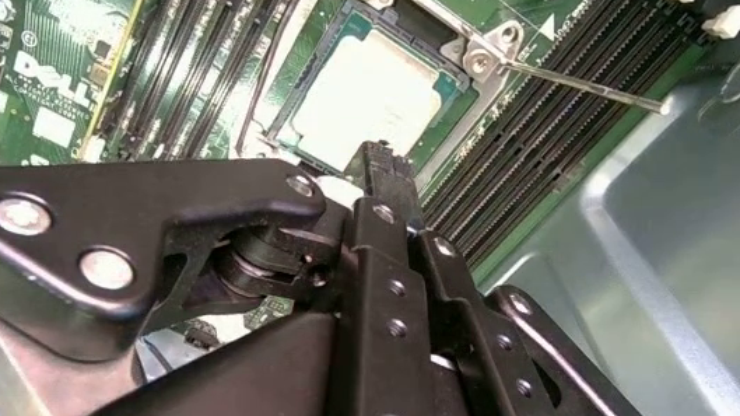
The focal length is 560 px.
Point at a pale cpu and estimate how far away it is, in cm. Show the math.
Pixel: (372, 91)
Opposite edges: (310, 68), (421, 137)
Size in the image = √((421 - 310)² + (137 - 68)²) = 131 px
Real size ≈ 4.7 cm
Depth = focal length · real size / size in the image = 560 · 4.7 / 131 = 20.1 cm
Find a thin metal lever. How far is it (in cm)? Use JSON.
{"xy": [582, 83], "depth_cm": 15.3}
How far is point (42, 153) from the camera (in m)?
0.216
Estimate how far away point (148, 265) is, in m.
0.078
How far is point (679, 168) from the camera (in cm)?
19.3
